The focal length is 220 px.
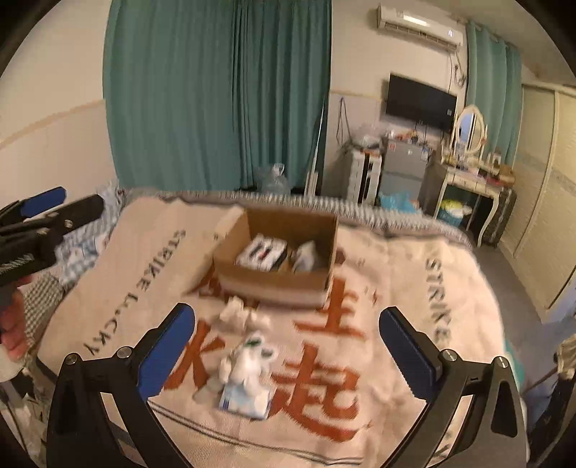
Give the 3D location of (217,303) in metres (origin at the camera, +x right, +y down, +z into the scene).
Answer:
(-0.147, 0.131, 0.439)

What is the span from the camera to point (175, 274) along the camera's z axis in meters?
0.499

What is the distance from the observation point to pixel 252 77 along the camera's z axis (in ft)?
5.650

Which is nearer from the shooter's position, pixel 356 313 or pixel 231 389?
pixel 231 389

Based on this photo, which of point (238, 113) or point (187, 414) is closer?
point (187, 414)

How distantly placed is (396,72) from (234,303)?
7.381 feet

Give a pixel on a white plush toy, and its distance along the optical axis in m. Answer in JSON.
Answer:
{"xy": [248, 360], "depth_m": 0.281}

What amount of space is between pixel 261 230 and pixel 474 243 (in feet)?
7.389

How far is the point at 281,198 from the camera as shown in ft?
2.481

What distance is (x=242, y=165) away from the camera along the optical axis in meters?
2.219

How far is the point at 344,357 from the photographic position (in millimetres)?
332

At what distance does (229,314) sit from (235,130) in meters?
2.083

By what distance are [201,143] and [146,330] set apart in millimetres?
1498

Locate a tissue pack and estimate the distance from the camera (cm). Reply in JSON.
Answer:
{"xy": [261, 250], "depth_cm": 48.3}

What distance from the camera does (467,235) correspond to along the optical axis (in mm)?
1760

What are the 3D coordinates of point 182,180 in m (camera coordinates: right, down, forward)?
(-0.725, -0.421, 1.371)

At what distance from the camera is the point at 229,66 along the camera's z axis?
5.019 feet

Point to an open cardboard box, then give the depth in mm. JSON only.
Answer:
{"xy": [277, 281], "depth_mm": 382}

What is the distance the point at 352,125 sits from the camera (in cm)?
183.1

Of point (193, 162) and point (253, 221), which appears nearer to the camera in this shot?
point (253, 221)

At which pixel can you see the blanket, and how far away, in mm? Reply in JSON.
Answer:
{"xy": [414, 288], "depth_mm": 430}
